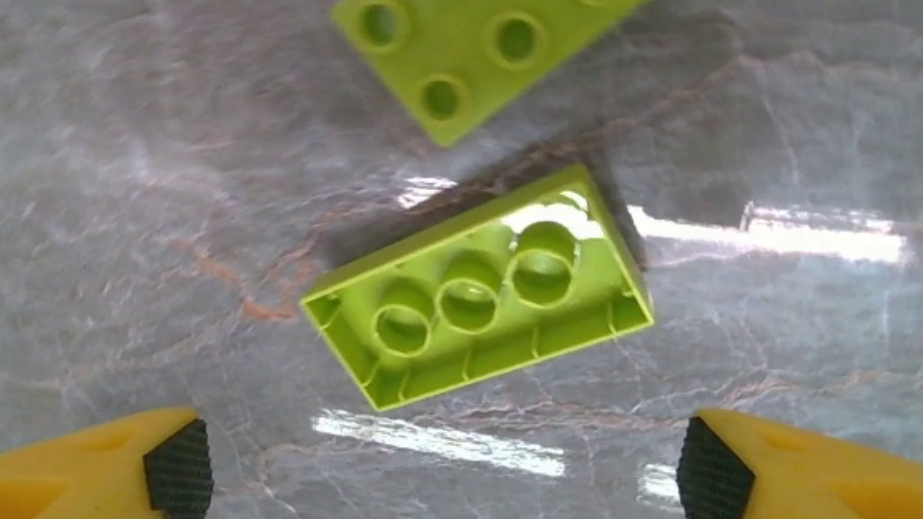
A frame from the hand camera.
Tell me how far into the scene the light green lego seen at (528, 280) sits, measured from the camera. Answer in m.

0.125 m

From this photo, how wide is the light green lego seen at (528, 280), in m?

0.032 m

